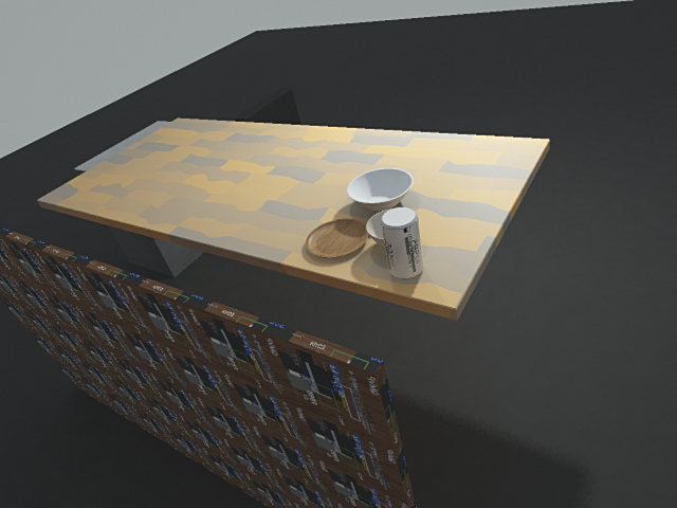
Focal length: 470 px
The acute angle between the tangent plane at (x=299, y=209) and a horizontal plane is 0 deg.
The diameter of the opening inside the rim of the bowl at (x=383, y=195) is 15 cm.
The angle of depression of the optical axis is 37 deg.
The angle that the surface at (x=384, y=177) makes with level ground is 51 deg.
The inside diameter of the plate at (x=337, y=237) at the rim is 13 cm.
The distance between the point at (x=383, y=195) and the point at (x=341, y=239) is 19 cm.
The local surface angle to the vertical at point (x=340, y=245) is 90 deg.
